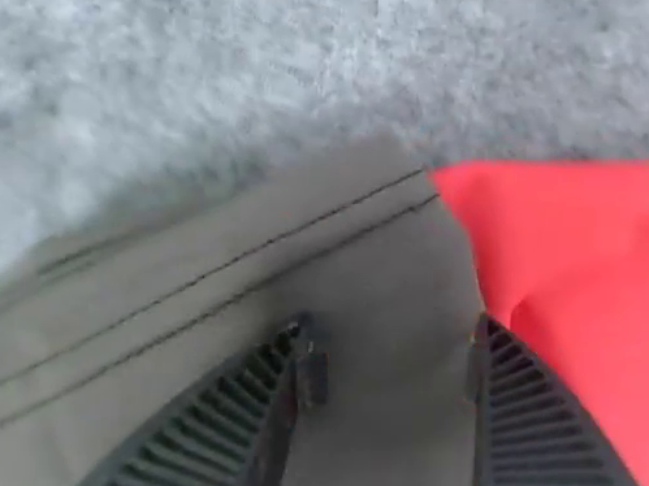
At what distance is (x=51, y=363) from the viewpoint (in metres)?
0.14

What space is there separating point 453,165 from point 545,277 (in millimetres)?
39

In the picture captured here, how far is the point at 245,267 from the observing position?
0.457 feet

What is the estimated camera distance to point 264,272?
139mm

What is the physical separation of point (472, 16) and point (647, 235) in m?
0.07

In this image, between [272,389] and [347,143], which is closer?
[272,389]

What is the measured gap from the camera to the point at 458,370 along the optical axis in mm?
142

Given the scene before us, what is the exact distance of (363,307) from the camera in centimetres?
14.0

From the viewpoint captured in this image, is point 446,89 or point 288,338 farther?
point 446,89

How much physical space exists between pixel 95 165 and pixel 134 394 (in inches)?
2.20

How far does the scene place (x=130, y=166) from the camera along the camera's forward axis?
0.15 m

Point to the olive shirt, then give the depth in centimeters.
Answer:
(193, 294), 13.9 centimeters

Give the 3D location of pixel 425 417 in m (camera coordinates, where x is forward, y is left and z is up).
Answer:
(0.141, -0.025, -0.042)

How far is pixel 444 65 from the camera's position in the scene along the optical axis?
0.15m

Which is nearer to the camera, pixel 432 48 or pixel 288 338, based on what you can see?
pixel 288 338

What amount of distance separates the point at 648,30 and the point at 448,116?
62mm

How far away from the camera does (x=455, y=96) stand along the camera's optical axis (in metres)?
0.15

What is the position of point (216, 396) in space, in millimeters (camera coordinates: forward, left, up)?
(102, 18, -26)
